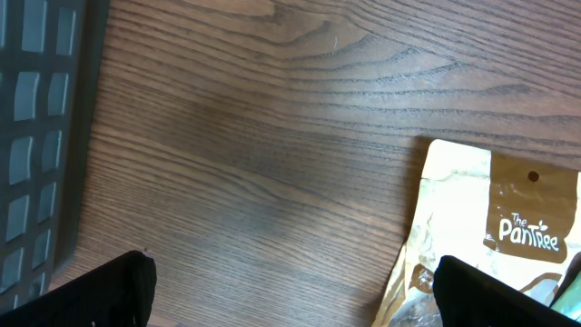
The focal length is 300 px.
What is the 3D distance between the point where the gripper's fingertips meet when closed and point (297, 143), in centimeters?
14.2

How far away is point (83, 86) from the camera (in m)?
0.210

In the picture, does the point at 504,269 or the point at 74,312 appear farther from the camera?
the point at 504,269

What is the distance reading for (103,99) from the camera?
0.229m

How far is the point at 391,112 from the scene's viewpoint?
218 millimetres

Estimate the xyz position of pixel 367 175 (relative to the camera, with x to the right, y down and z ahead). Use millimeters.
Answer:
(59, 9, 230)

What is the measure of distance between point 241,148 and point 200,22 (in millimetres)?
96

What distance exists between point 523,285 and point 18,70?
32.5cm

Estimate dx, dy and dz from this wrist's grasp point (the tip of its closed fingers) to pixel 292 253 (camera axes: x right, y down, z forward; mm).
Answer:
(2, 42, 155)

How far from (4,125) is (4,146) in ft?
0.038

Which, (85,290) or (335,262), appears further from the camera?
(335,262)

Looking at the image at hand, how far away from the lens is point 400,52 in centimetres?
20.8

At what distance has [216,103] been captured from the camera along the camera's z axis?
8.84 inches

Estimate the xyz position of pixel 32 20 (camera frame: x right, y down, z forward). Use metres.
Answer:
(-0.128, -0.071, 0.144)

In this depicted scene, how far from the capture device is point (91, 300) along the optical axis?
7.0 cm

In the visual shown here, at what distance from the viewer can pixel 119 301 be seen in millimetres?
81

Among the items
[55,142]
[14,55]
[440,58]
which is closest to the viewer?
[14,55]

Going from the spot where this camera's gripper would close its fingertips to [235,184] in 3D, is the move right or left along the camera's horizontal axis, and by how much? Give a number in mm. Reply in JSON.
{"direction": "left", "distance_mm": 45}

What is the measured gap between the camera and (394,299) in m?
0.239

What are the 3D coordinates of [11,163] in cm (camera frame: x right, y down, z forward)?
(-15.0, -0.1, 15.6)

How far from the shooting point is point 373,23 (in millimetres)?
205

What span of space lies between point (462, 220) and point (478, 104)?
0.280 ft

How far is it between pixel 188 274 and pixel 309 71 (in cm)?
20.2

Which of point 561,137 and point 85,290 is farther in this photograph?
point 561,137

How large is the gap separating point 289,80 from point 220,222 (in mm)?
128

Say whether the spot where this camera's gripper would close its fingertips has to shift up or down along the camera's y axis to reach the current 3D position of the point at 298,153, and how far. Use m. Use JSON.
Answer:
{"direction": "up", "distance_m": 0.042}

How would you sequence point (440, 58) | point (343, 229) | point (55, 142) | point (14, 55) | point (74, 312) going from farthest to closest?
point (343, 229), point (440, 58), point (55, 142), point (14, 55), point (74, 312)
